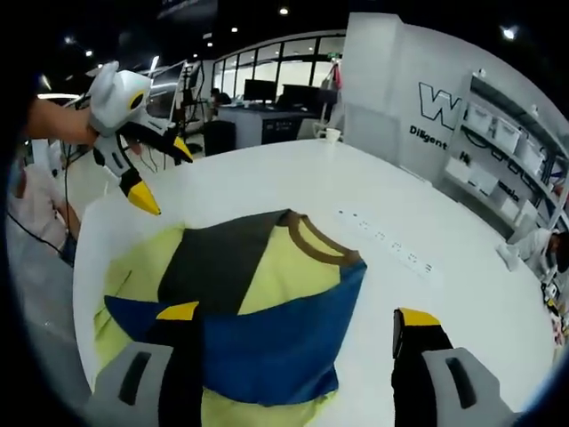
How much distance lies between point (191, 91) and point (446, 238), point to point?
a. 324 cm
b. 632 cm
a

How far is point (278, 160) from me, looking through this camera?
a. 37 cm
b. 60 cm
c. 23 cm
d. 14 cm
b

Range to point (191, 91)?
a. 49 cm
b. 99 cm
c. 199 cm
c

